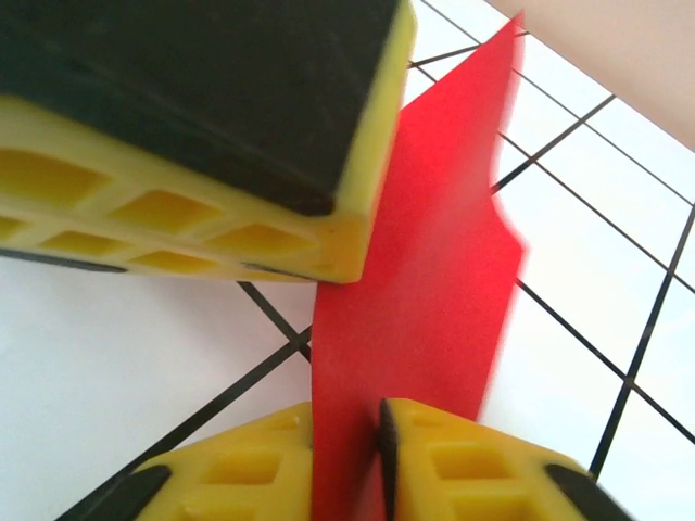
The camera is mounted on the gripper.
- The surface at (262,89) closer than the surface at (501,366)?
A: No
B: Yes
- B
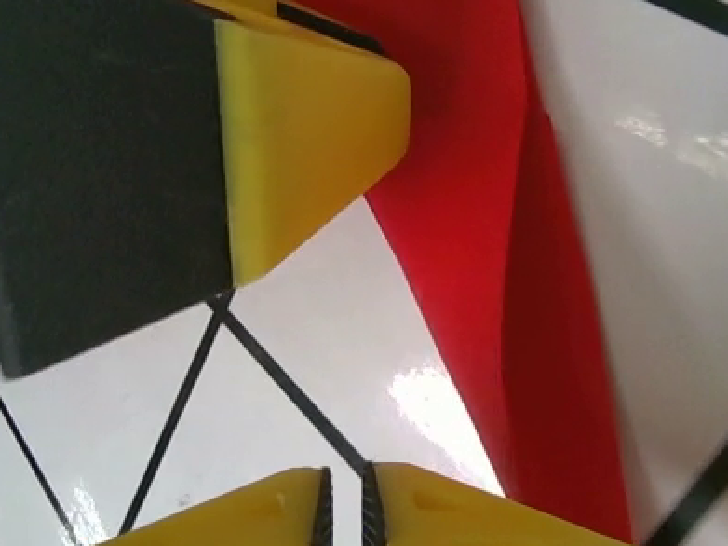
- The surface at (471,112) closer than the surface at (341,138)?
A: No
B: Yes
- A
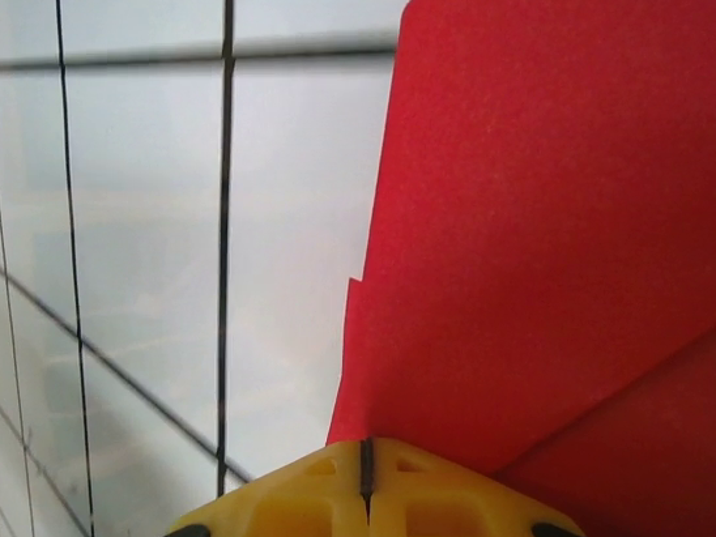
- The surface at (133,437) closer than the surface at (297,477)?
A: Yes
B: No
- B
